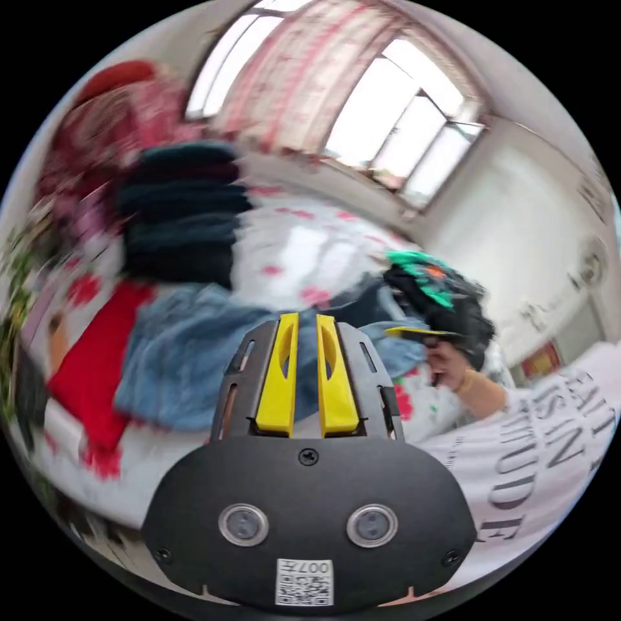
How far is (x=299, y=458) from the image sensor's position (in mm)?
45

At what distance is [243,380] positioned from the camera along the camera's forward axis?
7.5 cm

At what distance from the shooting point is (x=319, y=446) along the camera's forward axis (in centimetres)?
4.8

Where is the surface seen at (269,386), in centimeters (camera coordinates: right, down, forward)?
(-1.8, 3.1, 7.4)

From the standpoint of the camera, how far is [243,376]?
7.7 cm

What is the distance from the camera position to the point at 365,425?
0.06 meters

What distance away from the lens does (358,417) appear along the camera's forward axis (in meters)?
0.06

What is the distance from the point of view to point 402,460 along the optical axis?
42 mm

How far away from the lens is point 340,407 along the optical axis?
0.07m

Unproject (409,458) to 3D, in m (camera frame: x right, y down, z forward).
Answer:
(0.031, 0.046, 0.042)

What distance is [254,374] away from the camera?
0.08 metres

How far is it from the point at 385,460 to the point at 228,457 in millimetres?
49

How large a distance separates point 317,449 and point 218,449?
1.24 inches

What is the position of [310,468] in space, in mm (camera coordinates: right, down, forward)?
(-1, 45, 42)
